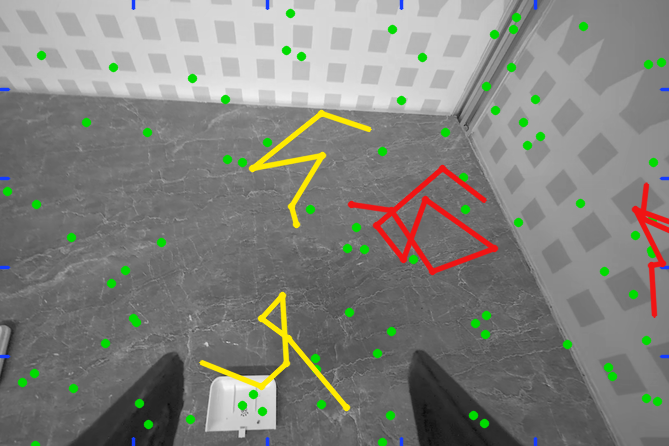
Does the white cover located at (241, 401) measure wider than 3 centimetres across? Yep
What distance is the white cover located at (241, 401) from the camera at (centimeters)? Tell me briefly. Roughly 22.6 centimetres from the viewpoint.
